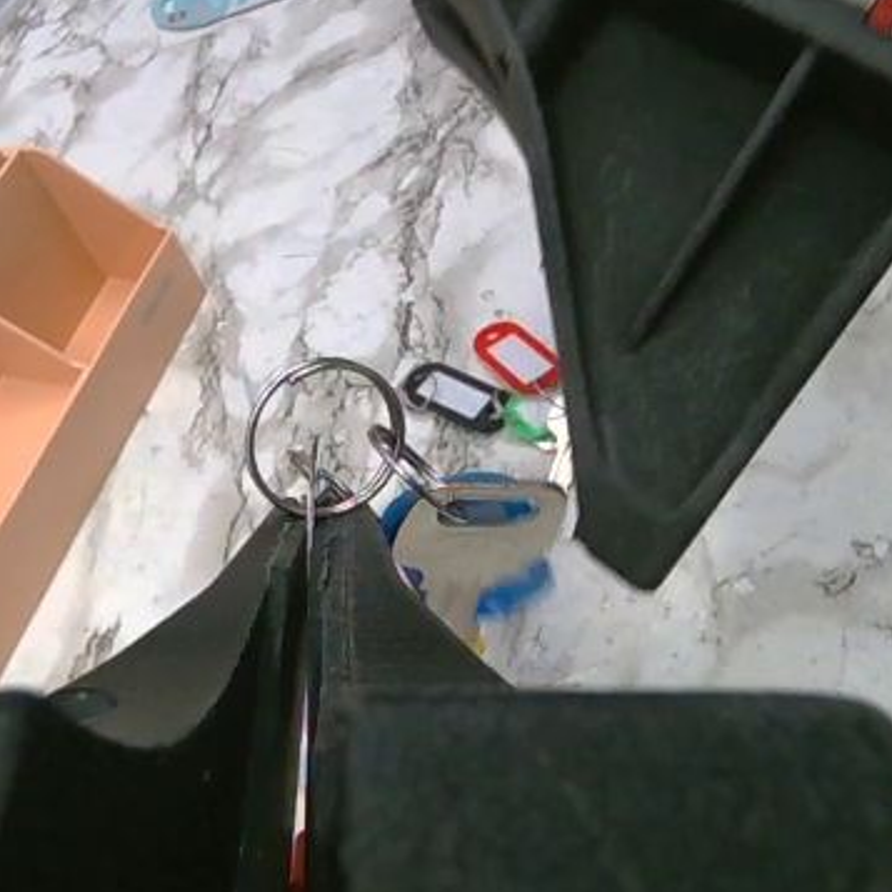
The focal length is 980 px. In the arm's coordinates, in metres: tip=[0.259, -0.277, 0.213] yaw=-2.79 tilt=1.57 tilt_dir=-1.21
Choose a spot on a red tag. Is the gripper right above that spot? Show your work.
Red tag: at (525, 363)
Going straight down, the gripper lands at: (524, 861)
Offset right in the picture ~ 0.023 m
Offset up in the picture ~ 0.184 m
Picture right, in the arm's axes = (cos(yaw), sin(yaw)) = (cos(-2.79), sin(-2.79)) = (-0.939, -0.344)
Picture up, in the arm's axes = (-sin(yaw), cos(yaw)) = (0.344, -0.939)
Move = offset right * picture right + offset up * picture up = 0.023 * (-0.939, -0.344) + 0.184 * (0.344, -0.939) = (0.042, -0.181) m
New position = tip + move = (0.259, -0.277) + (0.042, -0.181) = (0.301, -0.458) m
Length of the move = sqrt(0.042**2 + (-0.181)**2) = 0.186 m
Lined up (within 0.02 m)? 0.186 >= 0.02, so no
